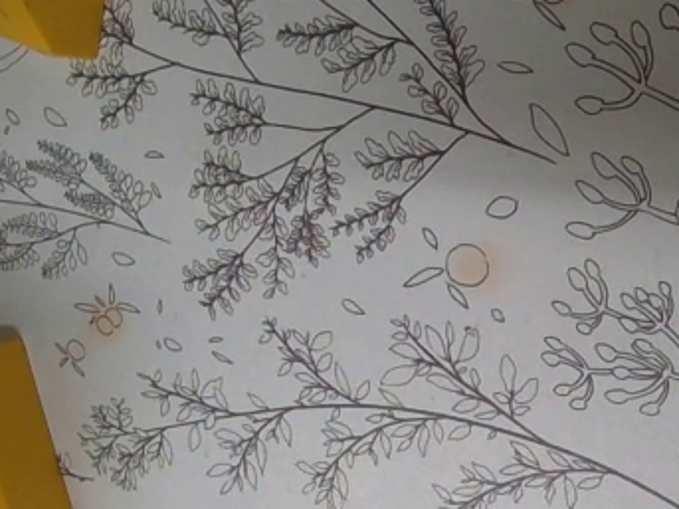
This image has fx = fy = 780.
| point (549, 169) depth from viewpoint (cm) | 14.5 |
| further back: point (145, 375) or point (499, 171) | point (145, 375) |
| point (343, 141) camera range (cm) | 16.3 |
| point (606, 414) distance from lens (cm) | 14.7 |
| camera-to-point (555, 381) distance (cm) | 15.0 |
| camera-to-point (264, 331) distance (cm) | 18.0 |
